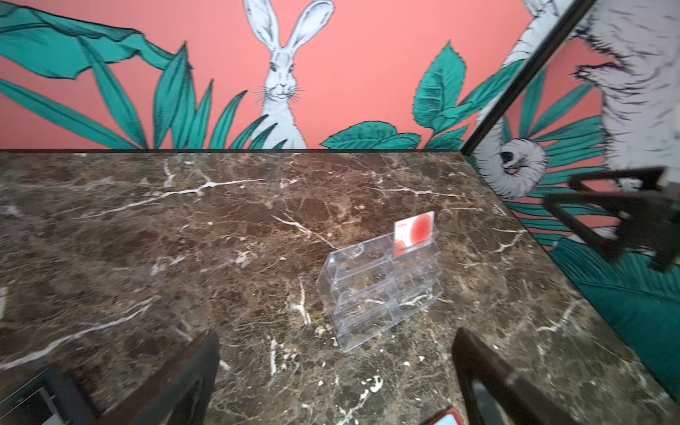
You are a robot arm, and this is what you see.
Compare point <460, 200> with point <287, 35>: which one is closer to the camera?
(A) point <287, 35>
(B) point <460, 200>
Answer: (A)
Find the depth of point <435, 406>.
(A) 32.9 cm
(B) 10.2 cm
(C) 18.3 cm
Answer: (A)
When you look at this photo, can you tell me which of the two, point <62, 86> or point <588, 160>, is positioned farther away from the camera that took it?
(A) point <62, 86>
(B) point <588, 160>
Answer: (B)
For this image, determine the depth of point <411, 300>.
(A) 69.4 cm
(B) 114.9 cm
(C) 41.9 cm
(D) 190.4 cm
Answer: (C)
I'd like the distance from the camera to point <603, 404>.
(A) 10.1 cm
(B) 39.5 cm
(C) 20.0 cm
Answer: (B)
